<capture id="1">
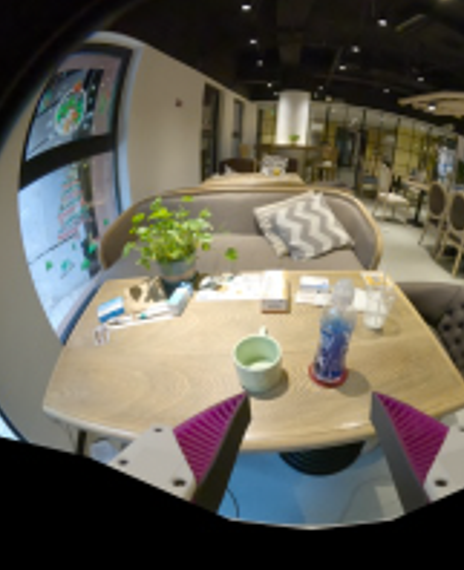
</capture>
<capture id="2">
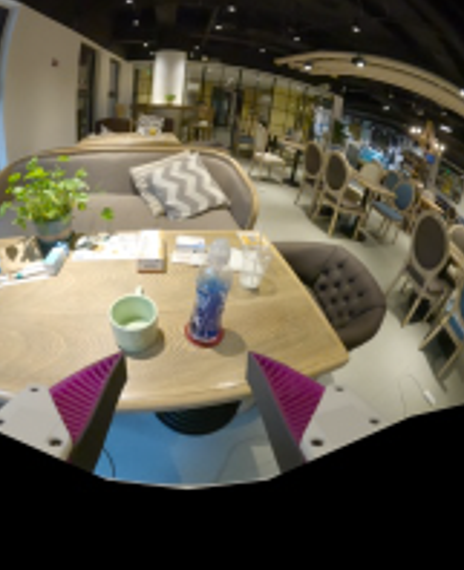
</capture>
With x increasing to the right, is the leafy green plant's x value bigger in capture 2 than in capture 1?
No
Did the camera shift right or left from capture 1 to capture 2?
Right
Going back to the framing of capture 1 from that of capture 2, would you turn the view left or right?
Left
